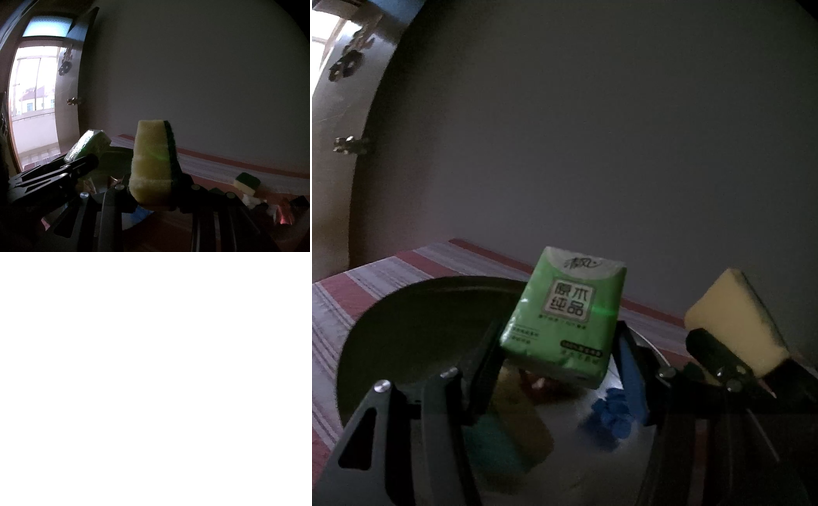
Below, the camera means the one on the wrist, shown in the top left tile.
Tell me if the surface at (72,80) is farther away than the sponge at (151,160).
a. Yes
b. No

a. Yes

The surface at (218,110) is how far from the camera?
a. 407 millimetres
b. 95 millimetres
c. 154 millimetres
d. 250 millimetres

a. 407 millimetres

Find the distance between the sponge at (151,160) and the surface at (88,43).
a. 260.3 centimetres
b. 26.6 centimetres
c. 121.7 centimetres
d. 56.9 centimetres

c. 121.7 centimetres

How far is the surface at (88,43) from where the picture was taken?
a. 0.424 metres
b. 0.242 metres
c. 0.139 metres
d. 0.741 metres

d. 0.741 metres

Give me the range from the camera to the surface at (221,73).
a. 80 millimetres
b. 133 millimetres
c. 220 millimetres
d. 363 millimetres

d. 363 millimetres

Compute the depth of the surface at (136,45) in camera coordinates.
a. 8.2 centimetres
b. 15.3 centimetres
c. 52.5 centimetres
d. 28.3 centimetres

c. 52.5 centimetres

